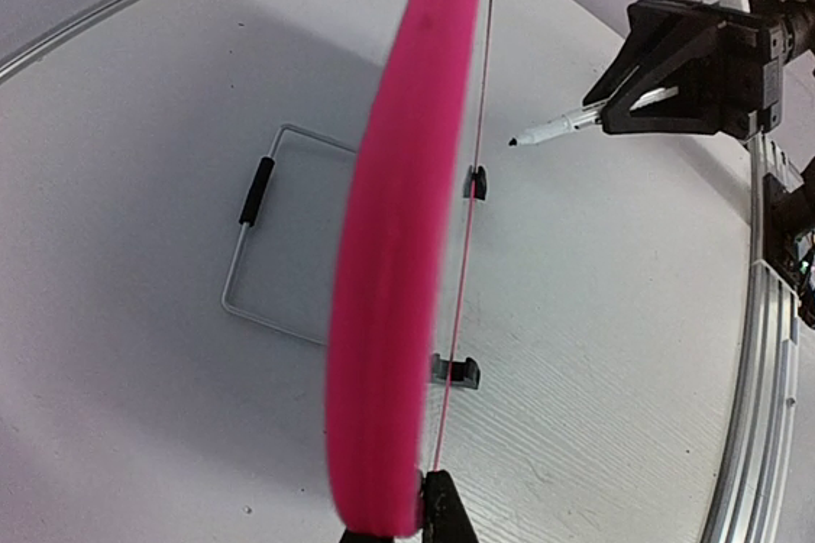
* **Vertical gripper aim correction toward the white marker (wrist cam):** up
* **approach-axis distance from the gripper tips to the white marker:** 169mm
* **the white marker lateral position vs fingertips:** right 84mm
